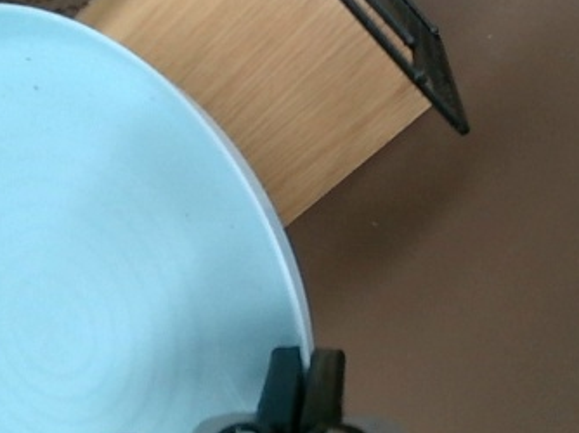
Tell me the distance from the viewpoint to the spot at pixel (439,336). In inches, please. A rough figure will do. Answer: 22 inches
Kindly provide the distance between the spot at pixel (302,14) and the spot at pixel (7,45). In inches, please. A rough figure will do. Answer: 6 inches
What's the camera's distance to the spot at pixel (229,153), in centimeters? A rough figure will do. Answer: 16 centimeters
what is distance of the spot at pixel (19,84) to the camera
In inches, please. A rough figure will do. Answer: 7 inches
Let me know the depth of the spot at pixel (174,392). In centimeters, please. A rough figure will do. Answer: 20 centimeters
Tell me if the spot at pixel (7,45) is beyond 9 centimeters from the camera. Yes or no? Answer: Yes
